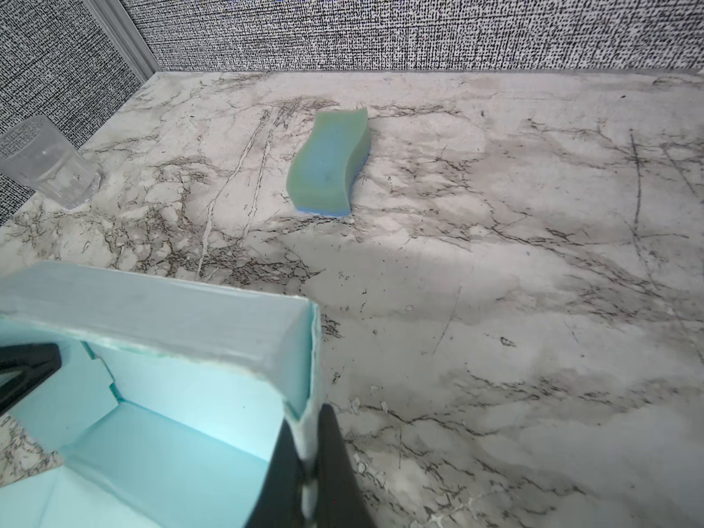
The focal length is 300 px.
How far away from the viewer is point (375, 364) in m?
0.216

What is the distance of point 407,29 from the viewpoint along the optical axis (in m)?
0.375

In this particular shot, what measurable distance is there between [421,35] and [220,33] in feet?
1.093

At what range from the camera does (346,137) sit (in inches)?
11.31

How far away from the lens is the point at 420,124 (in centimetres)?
32.6

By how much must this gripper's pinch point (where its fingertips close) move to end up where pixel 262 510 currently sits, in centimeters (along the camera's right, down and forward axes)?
(-0.4, -0.2, -3.7)

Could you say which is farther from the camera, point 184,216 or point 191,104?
point 191,104

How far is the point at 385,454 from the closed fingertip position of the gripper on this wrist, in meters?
0.119

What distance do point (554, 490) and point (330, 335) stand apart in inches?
5.78

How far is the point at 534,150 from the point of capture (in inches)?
11.19

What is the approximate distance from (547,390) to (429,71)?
343 mm

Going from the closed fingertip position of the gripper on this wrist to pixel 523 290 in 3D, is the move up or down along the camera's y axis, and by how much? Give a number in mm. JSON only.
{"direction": "up", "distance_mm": 30}

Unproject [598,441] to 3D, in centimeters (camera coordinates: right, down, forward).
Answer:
(13.1, 9.0, 18.3)

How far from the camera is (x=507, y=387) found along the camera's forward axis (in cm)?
20.0

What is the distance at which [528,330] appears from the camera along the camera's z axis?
214mm

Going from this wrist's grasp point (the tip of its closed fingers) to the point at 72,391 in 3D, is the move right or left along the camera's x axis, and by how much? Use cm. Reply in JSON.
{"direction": "left", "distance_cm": 14.7}

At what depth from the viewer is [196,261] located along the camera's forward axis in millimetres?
285

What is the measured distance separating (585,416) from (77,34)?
817mm

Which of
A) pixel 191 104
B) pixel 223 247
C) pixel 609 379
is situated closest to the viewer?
pixel 609 379

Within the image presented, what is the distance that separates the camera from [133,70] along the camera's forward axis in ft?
1.790

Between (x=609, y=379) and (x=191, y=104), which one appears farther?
(x=191, y=104)

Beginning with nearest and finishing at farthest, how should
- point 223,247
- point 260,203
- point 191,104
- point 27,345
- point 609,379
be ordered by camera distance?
point 27,345 < point 609,379 < point 223,247 < point 260,203 < point 191,104

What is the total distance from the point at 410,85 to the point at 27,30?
60.6 centimetres

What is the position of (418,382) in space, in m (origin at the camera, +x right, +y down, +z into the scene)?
(0.042, 0.073, 0.207)

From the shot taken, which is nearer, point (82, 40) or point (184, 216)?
point (184, 216)

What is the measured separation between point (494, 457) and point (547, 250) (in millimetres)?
140

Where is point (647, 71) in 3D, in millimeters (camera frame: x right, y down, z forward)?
(269, -167, 307)
